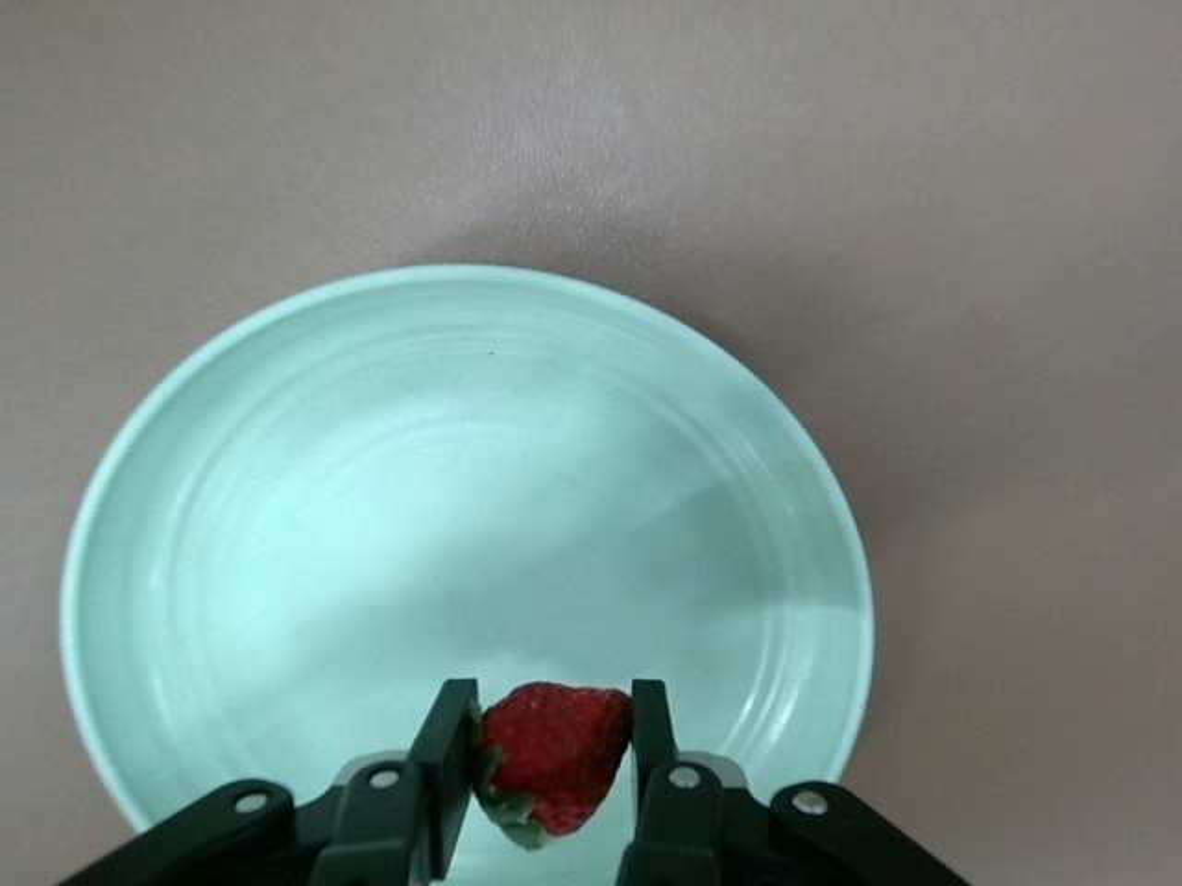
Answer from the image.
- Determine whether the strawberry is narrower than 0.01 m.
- no
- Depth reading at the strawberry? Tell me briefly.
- Its depth is about 0.137 m.
